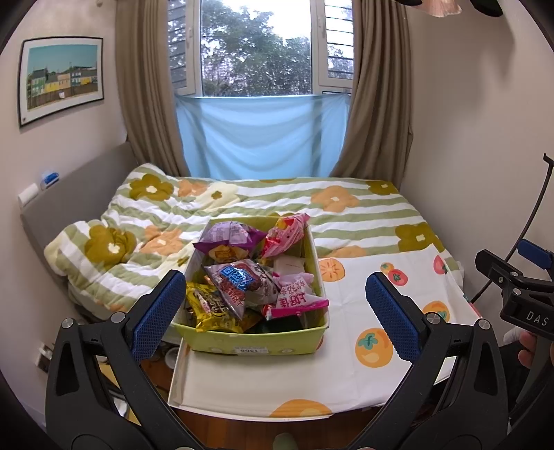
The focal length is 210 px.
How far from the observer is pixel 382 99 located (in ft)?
3.953

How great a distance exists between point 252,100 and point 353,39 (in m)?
0.869

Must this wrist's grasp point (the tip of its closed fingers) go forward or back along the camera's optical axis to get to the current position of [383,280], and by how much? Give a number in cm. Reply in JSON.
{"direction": "back", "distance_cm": 3.6}

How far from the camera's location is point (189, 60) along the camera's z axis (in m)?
1.222

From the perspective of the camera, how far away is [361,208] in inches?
44.36

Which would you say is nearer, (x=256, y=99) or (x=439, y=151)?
(x=439, y=151)

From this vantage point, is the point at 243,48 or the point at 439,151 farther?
the point at 243,48

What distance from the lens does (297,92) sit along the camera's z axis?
141.8 centimetres

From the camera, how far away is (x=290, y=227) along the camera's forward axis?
434mm

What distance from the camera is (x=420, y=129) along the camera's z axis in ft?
3.723

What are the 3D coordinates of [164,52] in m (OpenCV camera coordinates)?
(-0.779, -1.112, 1.018)

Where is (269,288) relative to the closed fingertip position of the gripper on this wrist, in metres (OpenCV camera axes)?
(-0.013, 0.093, 0.216)

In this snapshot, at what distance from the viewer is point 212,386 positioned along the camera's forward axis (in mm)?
276

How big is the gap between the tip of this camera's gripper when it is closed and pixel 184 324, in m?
0.290

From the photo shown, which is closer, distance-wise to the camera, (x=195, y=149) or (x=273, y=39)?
(x=273, y=39)

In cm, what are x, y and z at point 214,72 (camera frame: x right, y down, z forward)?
(-47.1, -104.9, 131.2)

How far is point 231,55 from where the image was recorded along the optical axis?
1250 millimetres

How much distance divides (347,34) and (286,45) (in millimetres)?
490

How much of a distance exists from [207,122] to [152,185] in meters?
0.651

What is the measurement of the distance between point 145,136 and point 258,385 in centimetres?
162.9

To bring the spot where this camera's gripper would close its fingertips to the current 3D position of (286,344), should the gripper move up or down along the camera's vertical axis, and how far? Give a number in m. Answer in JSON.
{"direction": "down", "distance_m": 0.177}

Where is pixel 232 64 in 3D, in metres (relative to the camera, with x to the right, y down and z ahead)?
(-0.331, -1.095, 1.287)

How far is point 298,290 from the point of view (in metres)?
0.331

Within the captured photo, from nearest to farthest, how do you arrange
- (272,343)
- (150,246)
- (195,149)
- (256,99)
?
(272,343) < (150,246) < (256,99) < (195,149)

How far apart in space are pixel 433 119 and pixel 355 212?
0.813 m

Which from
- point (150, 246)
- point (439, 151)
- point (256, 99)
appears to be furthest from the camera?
point (256, 99)

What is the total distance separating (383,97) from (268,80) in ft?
2.758
